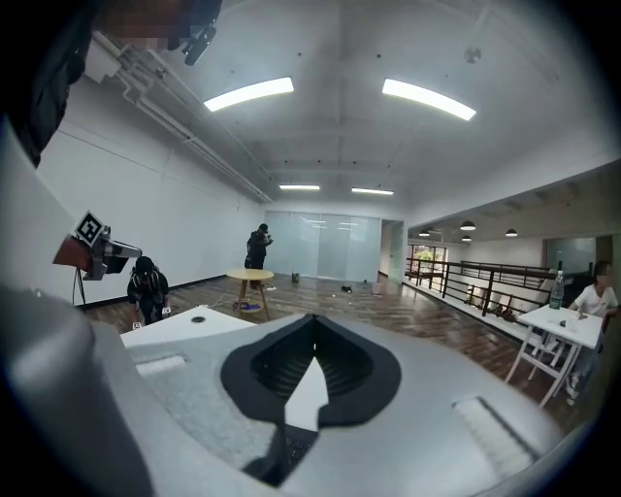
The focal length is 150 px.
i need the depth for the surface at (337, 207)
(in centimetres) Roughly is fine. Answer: 475 cm.
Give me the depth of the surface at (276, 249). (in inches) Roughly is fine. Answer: 191 in.
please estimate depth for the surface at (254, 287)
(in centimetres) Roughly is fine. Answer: 312 cm.
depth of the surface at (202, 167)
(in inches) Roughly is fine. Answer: 93 in.
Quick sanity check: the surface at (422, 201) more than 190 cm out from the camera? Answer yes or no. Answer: Yes.
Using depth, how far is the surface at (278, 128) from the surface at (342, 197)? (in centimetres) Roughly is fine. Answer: 285 cm.
